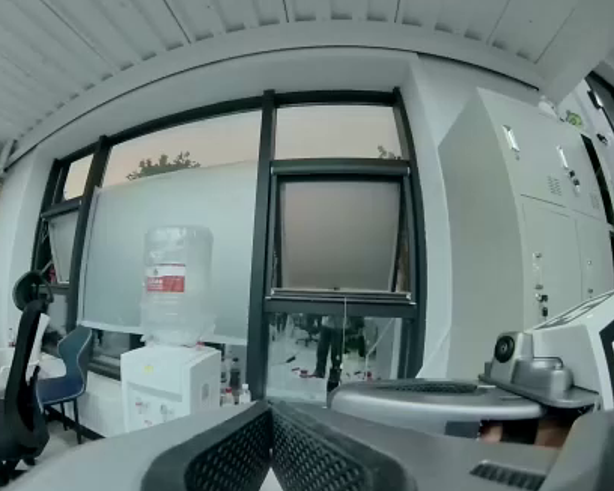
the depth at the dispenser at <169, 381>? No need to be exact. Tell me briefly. The depth of the dispenser at <169, 381> is 0.6 m.
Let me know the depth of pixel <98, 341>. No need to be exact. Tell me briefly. Seen from the camera, pixel <98, 341> lies at a depth of 1.3 m.
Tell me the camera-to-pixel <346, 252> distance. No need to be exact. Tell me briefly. Measured from the camera, pixel <346, 252> is 1.4 m away.
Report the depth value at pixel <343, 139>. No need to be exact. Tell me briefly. From the viewpoint of this photo, pixel <343, 139> is 1.6 m away.
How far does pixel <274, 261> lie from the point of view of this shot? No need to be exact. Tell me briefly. Pixel <274, 261> lies at roughly 1.4 m from the camera.
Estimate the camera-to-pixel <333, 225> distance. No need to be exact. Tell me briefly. Looking through the camera, pixel <333, 225> is about 1.5 m away.
